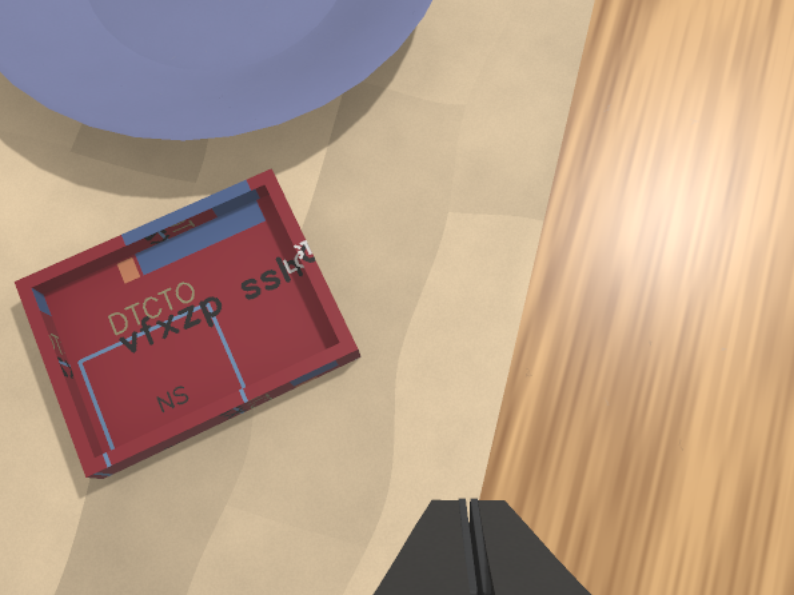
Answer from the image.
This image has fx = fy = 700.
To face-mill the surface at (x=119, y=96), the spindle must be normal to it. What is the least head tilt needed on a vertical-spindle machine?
Around 32°
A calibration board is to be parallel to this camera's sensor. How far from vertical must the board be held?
Around 73°
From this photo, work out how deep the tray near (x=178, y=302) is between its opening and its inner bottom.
Around 0.8 cm
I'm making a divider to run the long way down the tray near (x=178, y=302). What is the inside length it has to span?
Around 8.8 cm
